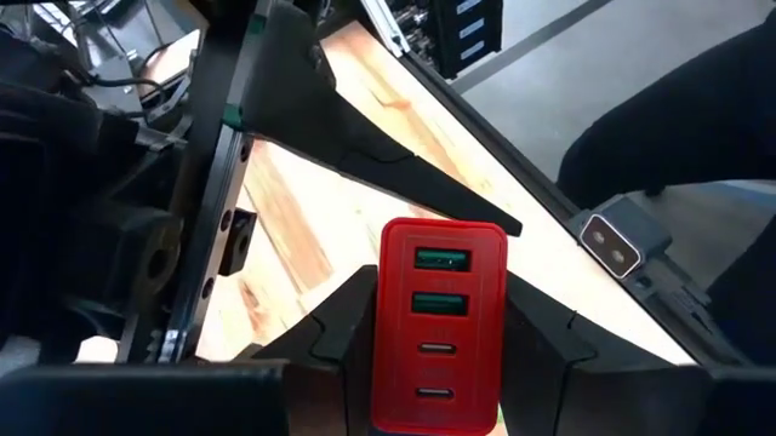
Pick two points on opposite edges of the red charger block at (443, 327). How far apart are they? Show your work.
Actual size ≈ 2.8 cm
Edge pixels: (375, 324), (502, 330)
Size in pixels = √((502 − 375)² + (330 − 324)²) = 127 px
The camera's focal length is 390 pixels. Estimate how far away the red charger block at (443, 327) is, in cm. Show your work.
Depth = focal length × actual size ÷ size in pixels = 390 × 2.8 ÷ 127 = 8.6 cm
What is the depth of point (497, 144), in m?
0.379
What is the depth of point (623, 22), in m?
1.529
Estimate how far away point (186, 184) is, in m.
0.104
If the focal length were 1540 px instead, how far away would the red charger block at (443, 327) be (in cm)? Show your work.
Depth = focal length × actual size ÷ size in pixels = 1540 × 2.8 ÷ 127 = 34.0 cm
